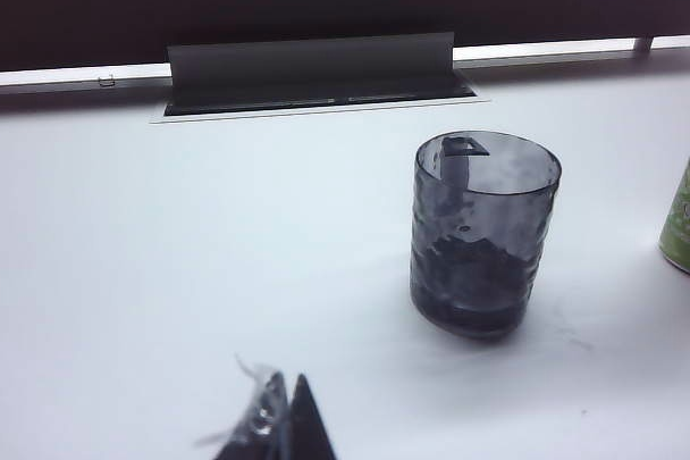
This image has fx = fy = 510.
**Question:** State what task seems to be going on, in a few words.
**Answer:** Possibly reaching for the glass.

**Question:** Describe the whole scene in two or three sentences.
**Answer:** A dark, translucent grey glass with a rippled surface stands on a white tabletop. The dark tips of a gripper, with some clear material on one of them, poke in at the bottom, and part of a green object shows at the right edge. At the back of the table there is an open flap over a dark slot.

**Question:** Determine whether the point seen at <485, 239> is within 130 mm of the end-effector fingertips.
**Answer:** no

